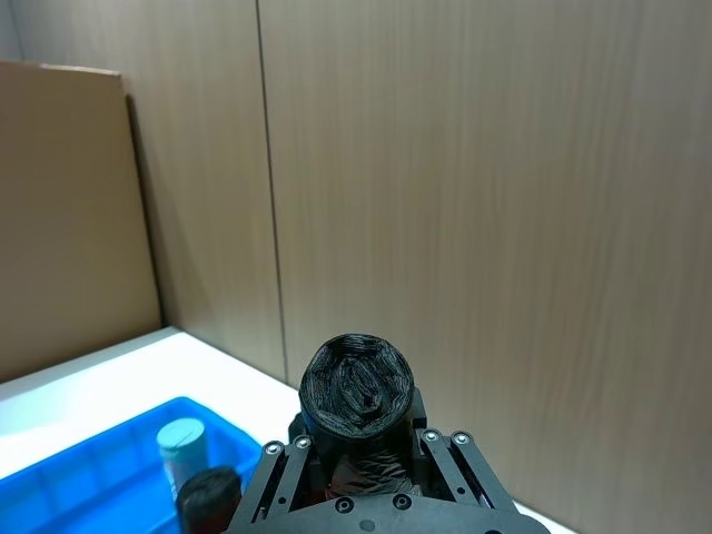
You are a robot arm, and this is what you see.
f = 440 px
the surface at (83, 482) z distance from camera - 472 millimetres
camera-nearest of the surface at (638, 258) and the surface at (255, 409) - the surface at (638, 258)
the surface at (206, 80) camera depth - 648 millimetres
3D distance between the surface at (83, 482) and the surface at (206, 80) - 547 millimetres
the surface at (77, 22) to the surface at (272, 241) dist - 669 millimetres
